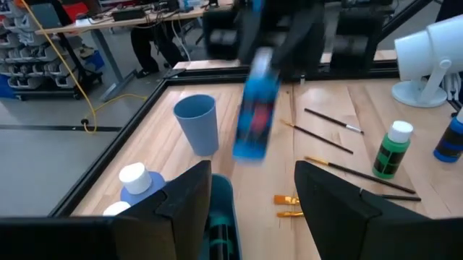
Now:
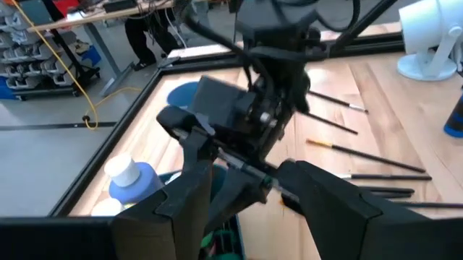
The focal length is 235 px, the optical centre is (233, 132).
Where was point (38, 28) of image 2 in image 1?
[46, 31]
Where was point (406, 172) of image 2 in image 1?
[397, 193]
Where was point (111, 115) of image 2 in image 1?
[110, 121]
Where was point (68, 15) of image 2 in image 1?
[77, 21]
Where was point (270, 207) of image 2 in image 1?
[267, 218]
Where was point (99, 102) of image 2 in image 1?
[99, 106]
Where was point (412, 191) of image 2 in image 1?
hidden
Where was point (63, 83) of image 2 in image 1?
[65, 85]
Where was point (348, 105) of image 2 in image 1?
[345, 126]
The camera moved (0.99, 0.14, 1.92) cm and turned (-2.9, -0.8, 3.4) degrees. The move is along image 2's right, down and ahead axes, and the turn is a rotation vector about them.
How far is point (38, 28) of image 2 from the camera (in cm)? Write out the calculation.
Same point in image 1: (46, 31)
Lens distortion: small
Without the rotation = (46, 31) rotated by (2.9, 0.8, -3.4) degrees = (41, 29)
Parallax in x = 41 - 38 = 3 px, too small to triangulate
Depth by eye ≈ 202.9 cm
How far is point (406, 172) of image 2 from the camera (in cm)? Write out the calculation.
Same point in image 1: (397, 193)
Lens distortion: small
Without the rotation = (397, 193) rotated by (2.9, 0.8, -3.4) degrees = (403, 171)
Parallax in x = 403 - 406 = -3 px, too small to triangulate
Depth by eye ≈ 34.2 cm
